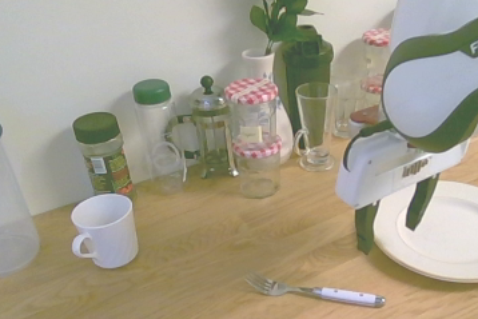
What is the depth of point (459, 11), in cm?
48.7
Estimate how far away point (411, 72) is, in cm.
42.3
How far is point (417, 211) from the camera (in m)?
0.715
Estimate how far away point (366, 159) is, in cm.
56.4
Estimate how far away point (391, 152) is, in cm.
58.4
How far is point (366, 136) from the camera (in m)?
0.562
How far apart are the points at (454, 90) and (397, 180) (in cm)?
22.5
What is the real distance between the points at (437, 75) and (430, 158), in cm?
23.9
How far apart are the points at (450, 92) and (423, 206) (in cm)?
31.6
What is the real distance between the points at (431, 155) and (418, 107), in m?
0.222
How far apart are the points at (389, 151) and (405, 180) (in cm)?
6.6
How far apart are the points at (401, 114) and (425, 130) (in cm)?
2.5
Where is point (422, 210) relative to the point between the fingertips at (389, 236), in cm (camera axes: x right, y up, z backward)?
4.4, 3.7, 0.7
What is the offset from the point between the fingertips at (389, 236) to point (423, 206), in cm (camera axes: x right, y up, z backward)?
4.5, 4.2, 1.1
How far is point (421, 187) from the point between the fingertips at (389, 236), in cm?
8.1
